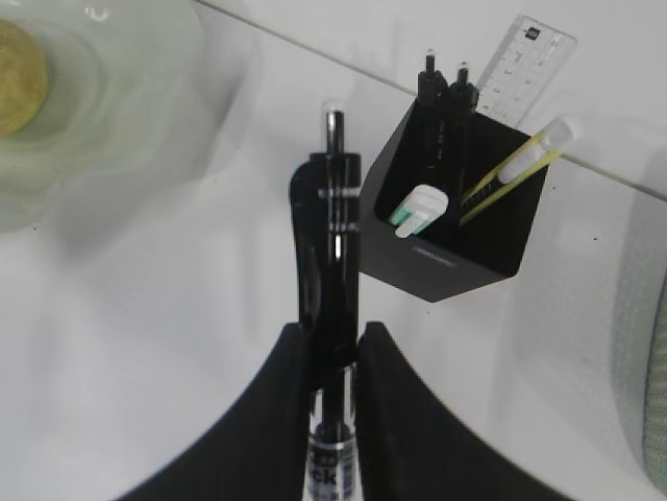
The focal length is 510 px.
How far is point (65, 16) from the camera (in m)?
0.336
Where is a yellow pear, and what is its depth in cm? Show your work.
Pixel: (19, 93)
Opposite edges: (24, 30), (24, 126)
Apparent size = 126 - 30 = 96 px
True size ≈ 5.4 cm
Depth = focal length · true size / apparent size = 510 · 5.4 / 96 = 28.7 cm
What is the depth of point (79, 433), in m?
0.284
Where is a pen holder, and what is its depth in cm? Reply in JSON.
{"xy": [448, 223], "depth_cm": 24.3}
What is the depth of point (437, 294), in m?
0.312
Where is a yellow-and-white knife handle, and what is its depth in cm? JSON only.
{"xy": [518, 166], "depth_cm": 25.6}
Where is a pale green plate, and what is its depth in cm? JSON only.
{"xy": [126, 94], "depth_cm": 33.2}
